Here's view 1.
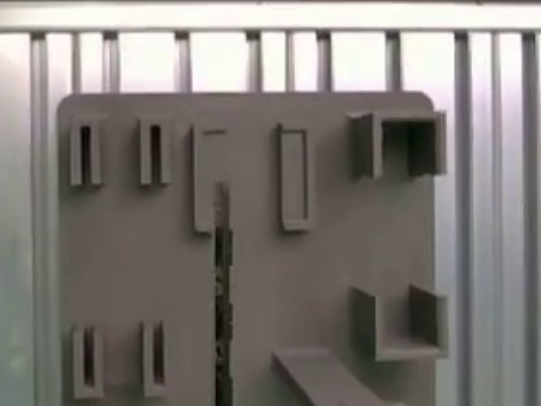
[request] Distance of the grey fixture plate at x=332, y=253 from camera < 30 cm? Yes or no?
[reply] no
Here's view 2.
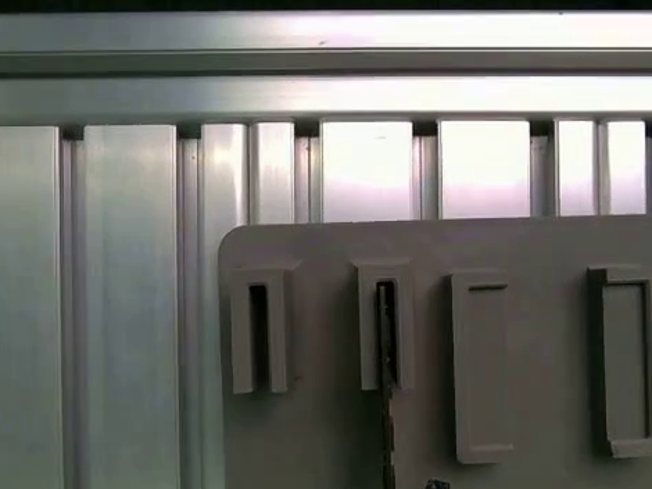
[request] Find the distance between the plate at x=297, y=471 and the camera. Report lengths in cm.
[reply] about 17.4 cm
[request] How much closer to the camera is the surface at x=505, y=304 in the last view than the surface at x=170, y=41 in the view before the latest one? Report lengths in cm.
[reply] 24.8 cm
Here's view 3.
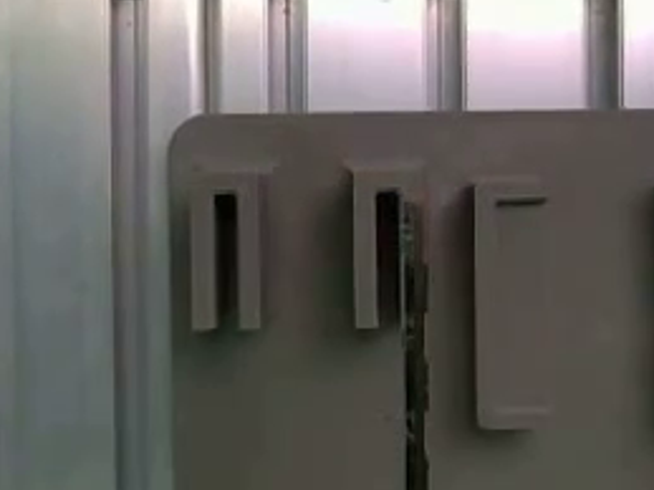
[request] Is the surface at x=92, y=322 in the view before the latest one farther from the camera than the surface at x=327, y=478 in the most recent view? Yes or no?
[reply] no
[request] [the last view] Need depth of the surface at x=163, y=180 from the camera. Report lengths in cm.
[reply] about 25.0 cm
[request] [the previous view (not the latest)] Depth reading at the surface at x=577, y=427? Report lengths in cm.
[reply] about 17.1 cm
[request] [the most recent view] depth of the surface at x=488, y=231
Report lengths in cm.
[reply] about 23.4 cm
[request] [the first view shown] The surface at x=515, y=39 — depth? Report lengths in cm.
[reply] about 45.0 cm
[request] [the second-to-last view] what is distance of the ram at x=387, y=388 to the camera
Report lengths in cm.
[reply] about 15.5 cm
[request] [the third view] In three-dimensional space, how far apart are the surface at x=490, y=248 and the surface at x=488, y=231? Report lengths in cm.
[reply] about 0.4 cm
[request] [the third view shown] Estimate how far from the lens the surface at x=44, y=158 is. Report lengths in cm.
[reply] about 25.0 cm
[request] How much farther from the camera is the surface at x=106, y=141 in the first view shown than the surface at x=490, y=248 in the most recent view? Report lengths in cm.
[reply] 16.9 cm
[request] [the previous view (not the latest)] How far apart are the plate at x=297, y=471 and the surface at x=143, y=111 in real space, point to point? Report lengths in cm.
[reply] about 12.9 cm
